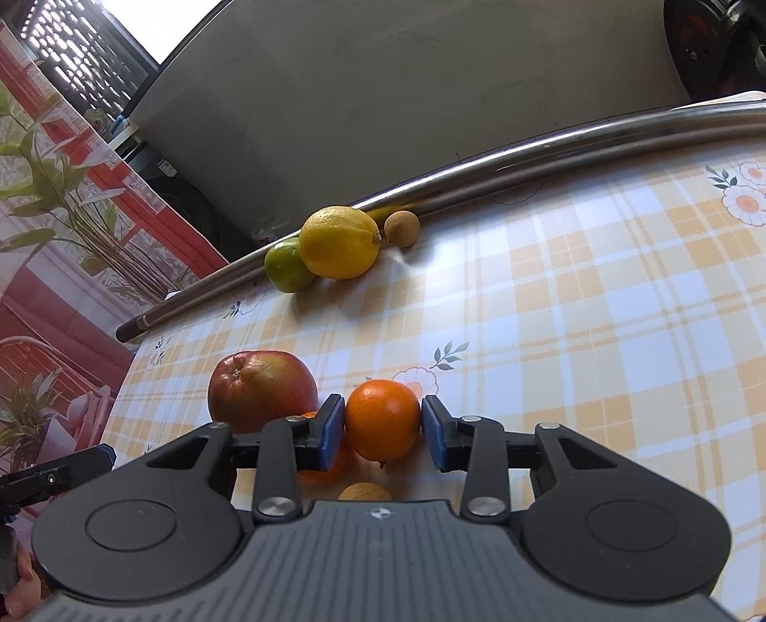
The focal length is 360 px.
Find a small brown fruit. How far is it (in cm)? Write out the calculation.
Pixel: (402, 228)
Edge pixels: (401, 210), (401, 248)
Span in the image = 248 - 210 = 38 px
Actual span ~ 2.7 cm
Distance = focal length * actual span / span in the image = 360 * 2.7 / 38 = 25.6 cm
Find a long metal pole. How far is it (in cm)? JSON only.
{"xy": [575, 148], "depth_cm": 20.2}
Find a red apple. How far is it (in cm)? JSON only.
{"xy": [261, 387], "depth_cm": 18.0}
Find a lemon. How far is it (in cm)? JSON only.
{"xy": [339, 241], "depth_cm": 24.2}
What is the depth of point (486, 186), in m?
0.238
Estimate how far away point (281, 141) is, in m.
1.269
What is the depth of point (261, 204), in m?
1.524
